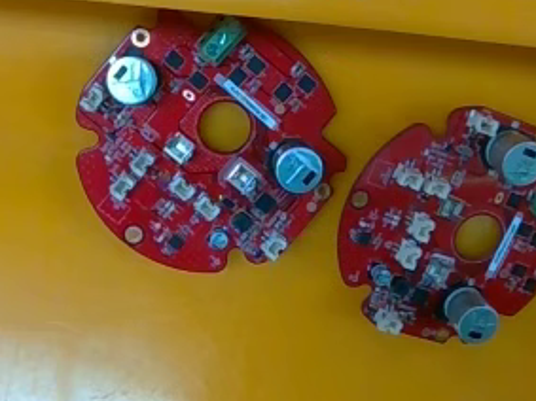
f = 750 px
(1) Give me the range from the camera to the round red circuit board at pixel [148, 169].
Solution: Looks like 0.260 metres.
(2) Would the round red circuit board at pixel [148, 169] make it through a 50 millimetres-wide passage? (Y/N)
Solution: N
